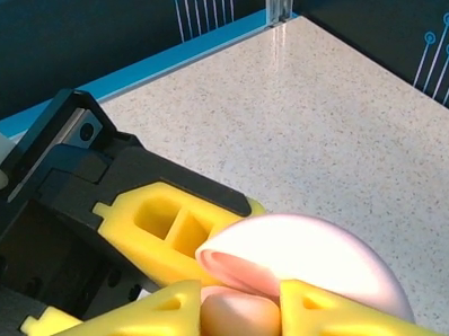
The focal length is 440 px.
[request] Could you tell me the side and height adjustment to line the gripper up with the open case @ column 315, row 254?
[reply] 1.4 cm to the right, then 1.4 cm up
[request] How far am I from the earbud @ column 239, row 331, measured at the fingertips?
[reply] 0.8 cm
